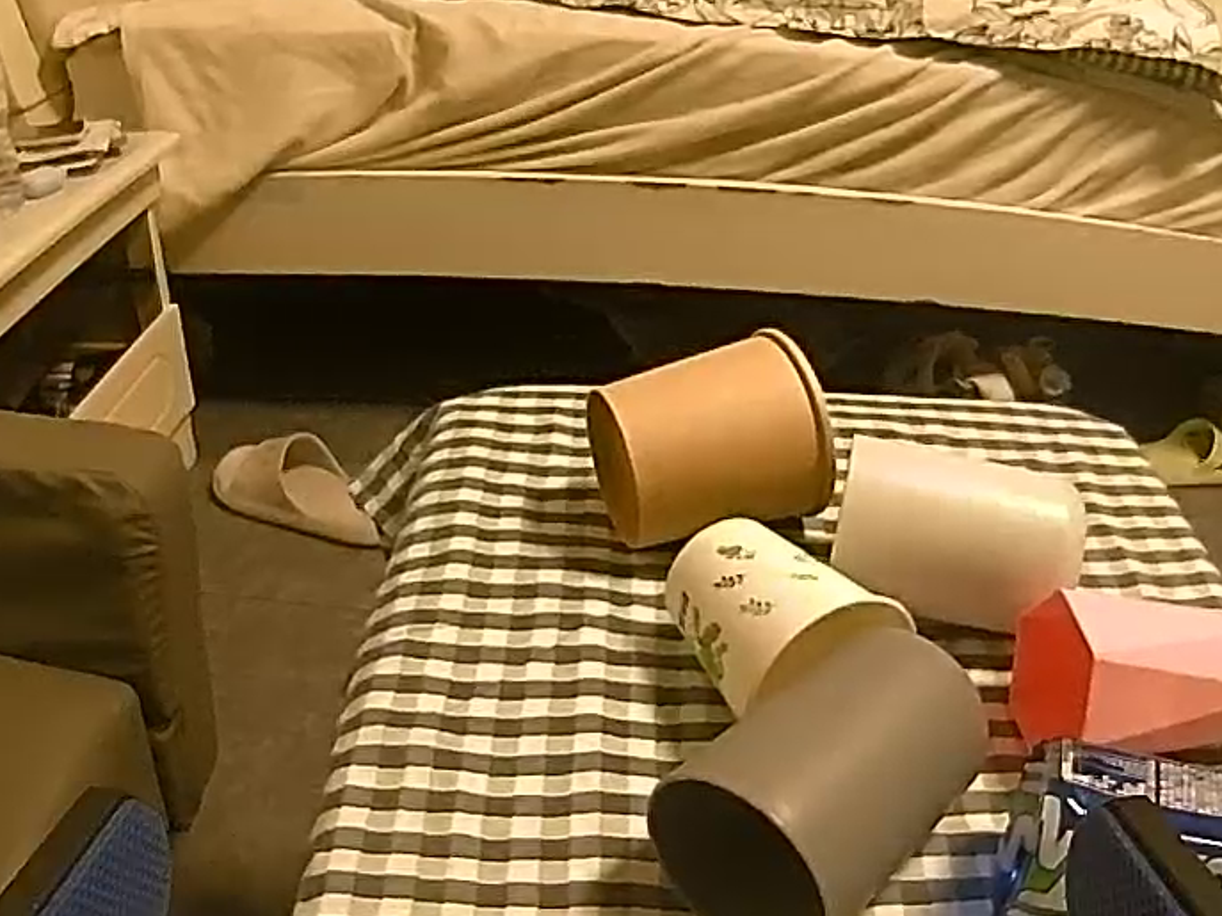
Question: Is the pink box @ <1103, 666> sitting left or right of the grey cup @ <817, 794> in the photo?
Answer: Right.

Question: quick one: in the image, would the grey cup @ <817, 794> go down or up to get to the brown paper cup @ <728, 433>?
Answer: Up.

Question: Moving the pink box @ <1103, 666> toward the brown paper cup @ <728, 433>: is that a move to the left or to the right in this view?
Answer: Left.

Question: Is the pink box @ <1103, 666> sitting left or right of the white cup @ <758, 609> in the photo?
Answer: Right.

